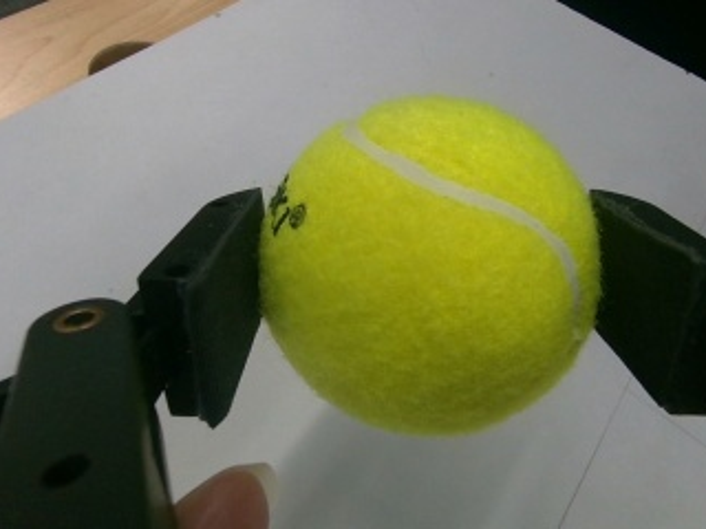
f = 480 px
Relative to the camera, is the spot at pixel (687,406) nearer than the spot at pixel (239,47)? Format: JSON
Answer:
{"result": true}
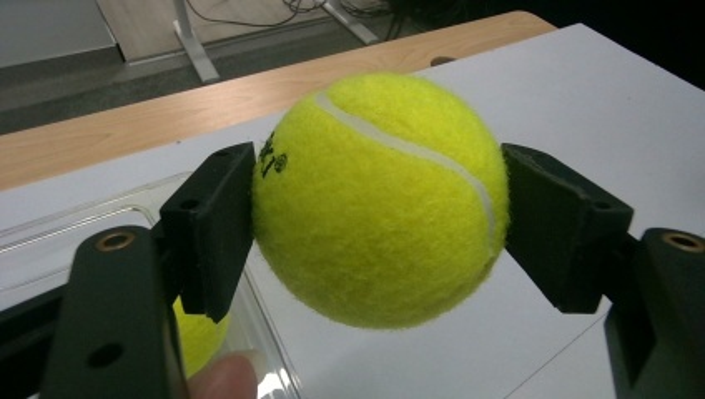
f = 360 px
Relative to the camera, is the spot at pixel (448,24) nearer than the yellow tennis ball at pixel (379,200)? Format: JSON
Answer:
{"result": false}
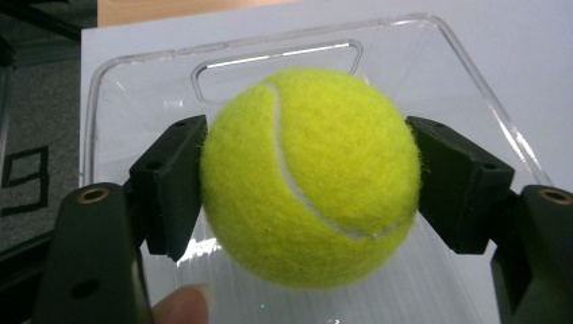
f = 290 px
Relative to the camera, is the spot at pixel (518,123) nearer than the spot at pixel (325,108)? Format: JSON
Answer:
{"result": false}
